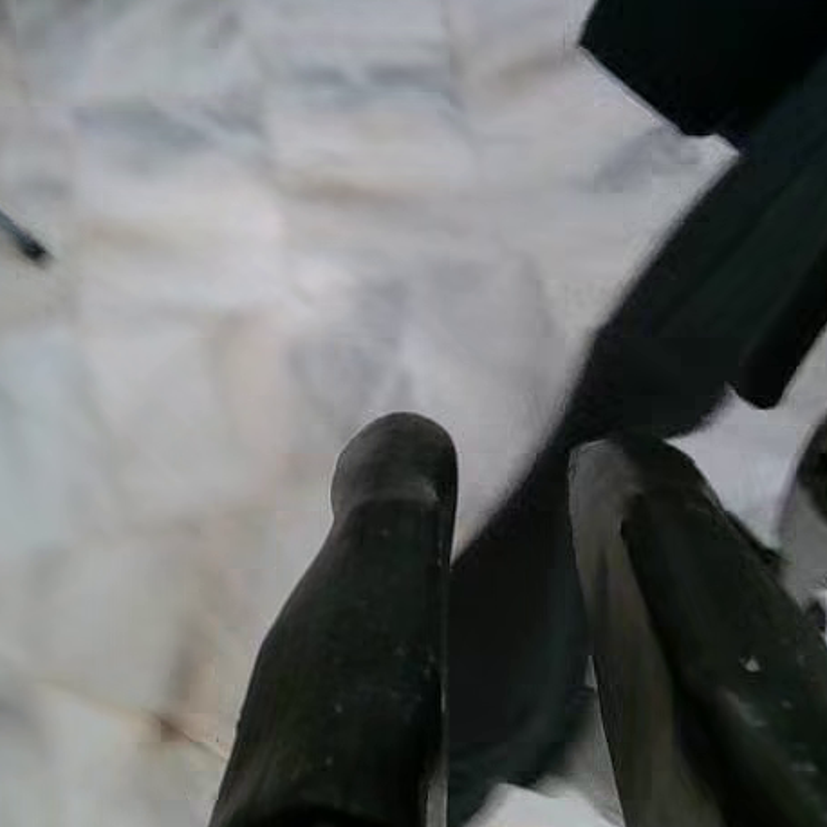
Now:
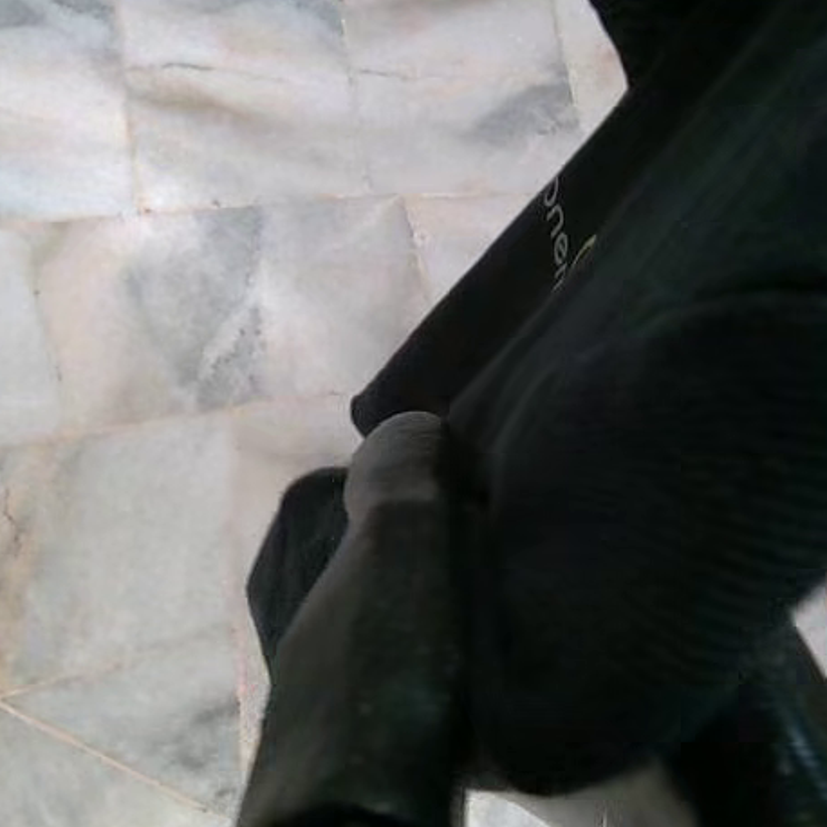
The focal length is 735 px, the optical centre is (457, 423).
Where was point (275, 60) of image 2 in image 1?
[404, 143]
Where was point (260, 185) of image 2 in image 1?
[400, 258]
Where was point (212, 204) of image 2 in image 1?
[359, 281]
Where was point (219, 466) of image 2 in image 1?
hidden
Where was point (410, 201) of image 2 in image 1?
[538, 256]
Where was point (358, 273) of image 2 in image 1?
[494, 330]
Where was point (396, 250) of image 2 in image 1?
[528, 304]
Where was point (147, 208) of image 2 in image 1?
[304, 291]
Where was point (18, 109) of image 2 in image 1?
[193, 219]
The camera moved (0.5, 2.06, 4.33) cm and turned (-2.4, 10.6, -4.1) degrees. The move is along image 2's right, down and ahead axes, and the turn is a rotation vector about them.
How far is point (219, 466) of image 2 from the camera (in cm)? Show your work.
In image 1: hidden, so can't triangulate
Estimated depth ≈ 79.6 cm
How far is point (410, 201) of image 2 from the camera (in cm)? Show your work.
In image 1: (538, 256)
Lens distortion: small
Corrected for the turn = (538, 256) rotated by (2.4, -10.6, 4.1) degrees = (415, 226)
Parallax in y = 226 - 201 = 25 px
Pixels from centre = 226 - 423 = -197 px
Depth = (focal length * move down - pixels from centre * move ahead) / parallax = (735 * 2.06 - (-197) * 4.33) / 25 = (1514.1 - (-853.01)) / 25 = 2367.11 / 25 = 94.7 cm
